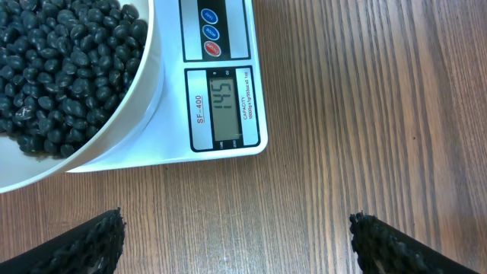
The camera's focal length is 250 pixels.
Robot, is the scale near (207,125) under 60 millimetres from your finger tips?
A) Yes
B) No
B
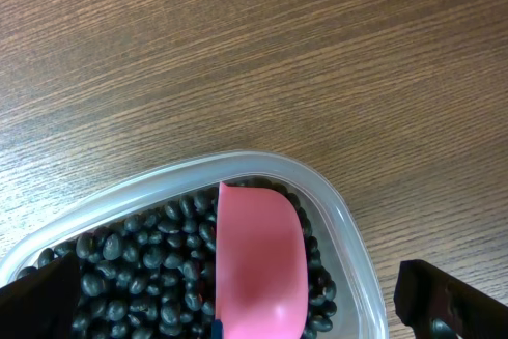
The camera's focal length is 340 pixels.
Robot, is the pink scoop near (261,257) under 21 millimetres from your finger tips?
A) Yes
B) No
B
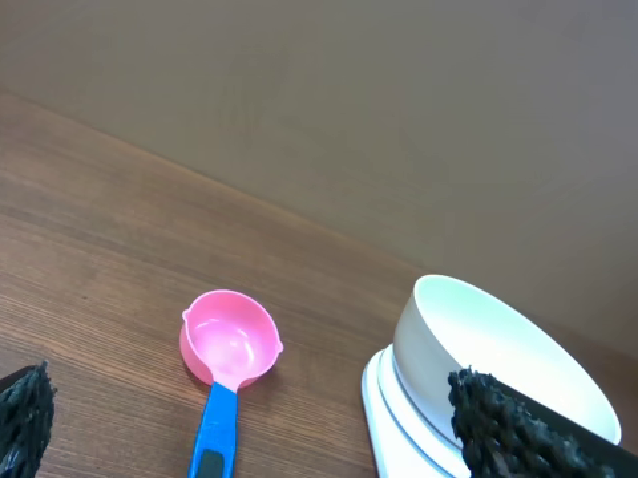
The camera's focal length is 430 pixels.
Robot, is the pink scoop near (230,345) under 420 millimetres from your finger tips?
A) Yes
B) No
A
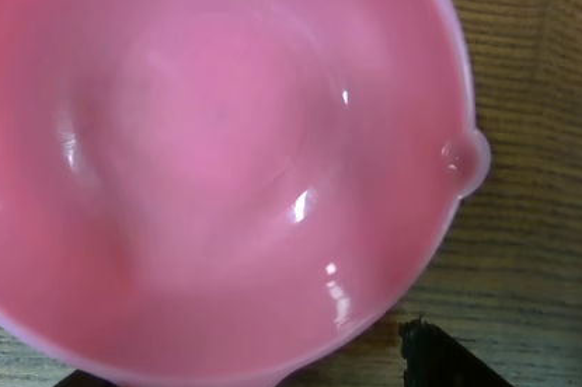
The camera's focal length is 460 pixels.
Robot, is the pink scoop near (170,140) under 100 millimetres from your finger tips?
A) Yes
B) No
A
